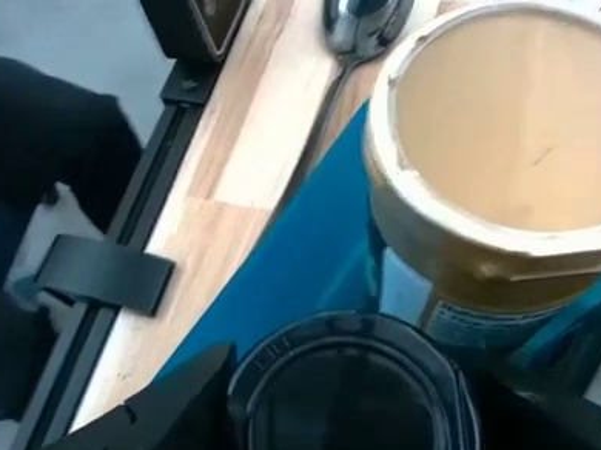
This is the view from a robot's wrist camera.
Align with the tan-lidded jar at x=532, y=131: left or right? Easy: right.
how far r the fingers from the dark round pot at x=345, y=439 I'd put it at 3.3 cm.
